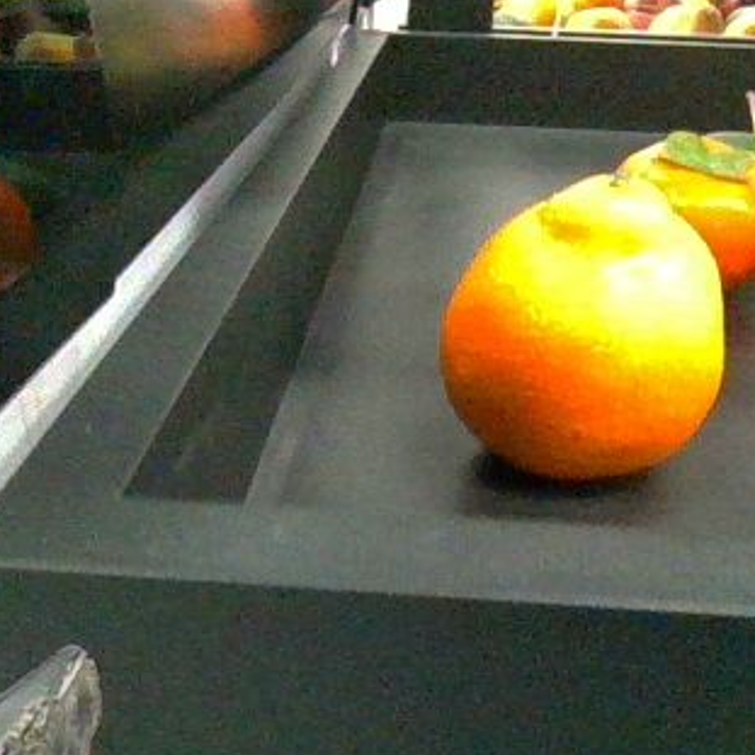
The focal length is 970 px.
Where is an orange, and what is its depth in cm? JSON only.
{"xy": [586, 331], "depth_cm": 27.1}
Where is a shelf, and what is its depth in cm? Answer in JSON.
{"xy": [591, 695], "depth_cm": 17.8}
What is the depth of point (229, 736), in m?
0.19
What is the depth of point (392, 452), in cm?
32.4
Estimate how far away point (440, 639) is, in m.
0.17
